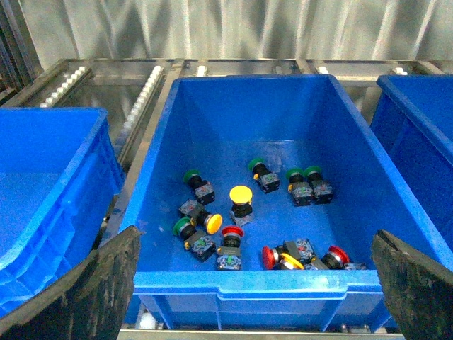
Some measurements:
Which way in the image should the yellow cap at (241, 194) be dragged so it ends up nearer the red cap at (335, 249), left or right?
Right.
Which way, left or right, should the robot turn its wrist to bring the red cap at (335, 249) to the middle of the picture?
Right.
